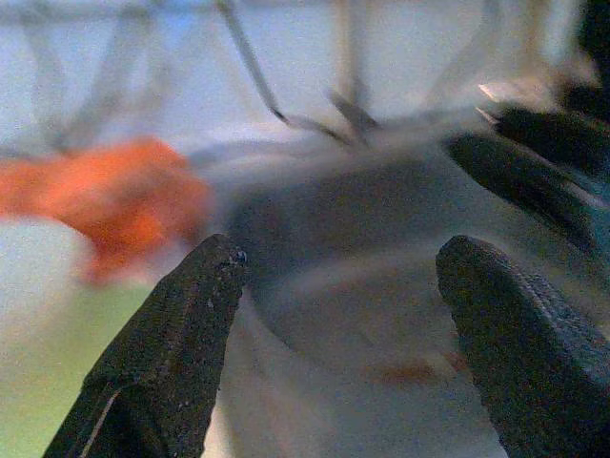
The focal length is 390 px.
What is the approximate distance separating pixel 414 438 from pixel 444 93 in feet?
1.933

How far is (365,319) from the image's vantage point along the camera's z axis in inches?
20.16

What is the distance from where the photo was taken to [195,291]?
0.240 feet

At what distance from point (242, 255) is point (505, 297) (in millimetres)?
61

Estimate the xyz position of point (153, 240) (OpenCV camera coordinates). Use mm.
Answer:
(-141, 10, 347)

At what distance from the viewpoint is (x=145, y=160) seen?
407 millimetres

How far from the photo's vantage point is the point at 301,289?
529 millimetres

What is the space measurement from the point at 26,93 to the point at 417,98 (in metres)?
0.532

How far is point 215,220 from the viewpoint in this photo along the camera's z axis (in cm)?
40.1

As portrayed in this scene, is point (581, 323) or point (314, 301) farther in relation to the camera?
point (314, 301)

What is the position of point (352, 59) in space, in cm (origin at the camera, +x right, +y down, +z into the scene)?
(6.1, -24.1, 54.1)

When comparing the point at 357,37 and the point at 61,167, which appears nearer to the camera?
the point at 61,167

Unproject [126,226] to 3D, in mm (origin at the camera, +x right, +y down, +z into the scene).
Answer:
(-161, -3, 336)

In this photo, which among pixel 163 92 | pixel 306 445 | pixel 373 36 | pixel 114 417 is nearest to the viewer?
pixel 114 417

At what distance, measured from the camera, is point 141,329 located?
66 mm

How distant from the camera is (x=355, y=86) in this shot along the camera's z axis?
0.572m

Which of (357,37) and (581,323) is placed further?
(357,37)

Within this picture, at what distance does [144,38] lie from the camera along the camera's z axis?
1.434 ft

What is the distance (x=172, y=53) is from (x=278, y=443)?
1.452ft

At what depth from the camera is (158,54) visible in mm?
449

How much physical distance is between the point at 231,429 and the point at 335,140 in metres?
0.453

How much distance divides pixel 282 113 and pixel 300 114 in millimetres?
28

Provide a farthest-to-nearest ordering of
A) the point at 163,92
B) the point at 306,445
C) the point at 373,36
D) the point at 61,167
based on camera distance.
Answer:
the point at 373,36 > the point at 163,92 > the point at 61,167 > the point at 306,445
